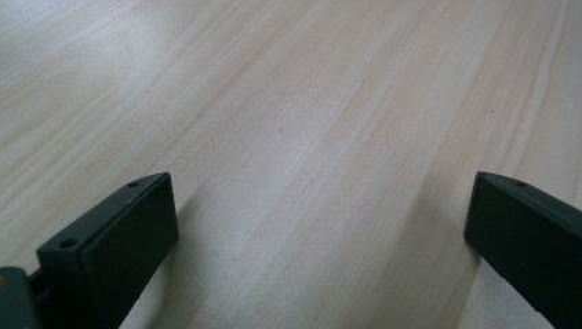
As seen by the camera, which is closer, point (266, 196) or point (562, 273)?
point (562, 273)

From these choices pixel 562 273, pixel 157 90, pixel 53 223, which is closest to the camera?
pixel 562 273

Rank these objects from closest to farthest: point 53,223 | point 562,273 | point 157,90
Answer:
point 562,273 → point 53,223 → point 157,90

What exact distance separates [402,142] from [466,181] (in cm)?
2.6

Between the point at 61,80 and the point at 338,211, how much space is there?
129mm

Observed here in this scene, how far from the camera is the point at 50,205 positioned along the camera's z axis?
0.336 ft

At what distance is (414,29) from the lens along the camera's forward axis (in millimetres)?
144

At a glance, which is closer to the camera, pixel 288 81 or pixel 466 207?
pixel 466 207

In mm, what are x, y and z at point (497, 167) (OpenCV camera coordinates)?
(76, 1, 109)

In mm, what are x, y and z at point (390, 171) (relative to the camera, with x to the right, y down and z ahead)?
(36, 3, 109)

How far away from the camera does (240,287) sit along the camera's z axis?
0.298ft

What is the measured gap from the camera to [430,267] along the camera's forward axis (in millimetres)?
93

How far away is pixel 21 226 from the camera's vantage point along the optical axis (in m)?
0.099

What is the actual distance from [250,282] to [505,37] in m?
0.158

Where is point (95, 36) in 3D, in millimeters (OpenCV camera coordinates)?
(-92, -61, 141)

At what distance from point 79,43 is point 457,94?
0.563 ft

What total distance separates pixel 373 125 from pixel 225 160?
0.059 metres

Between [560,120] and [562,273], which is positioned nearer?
[562,273]

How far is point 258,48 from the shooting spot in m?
0.138

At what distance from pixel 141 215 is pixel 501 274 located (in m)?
0.086

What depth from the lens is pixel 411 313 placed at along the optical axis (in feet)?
0.286

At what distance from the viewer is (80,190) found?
0.345 feet

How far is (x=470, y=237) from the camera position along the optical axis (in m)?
0.084
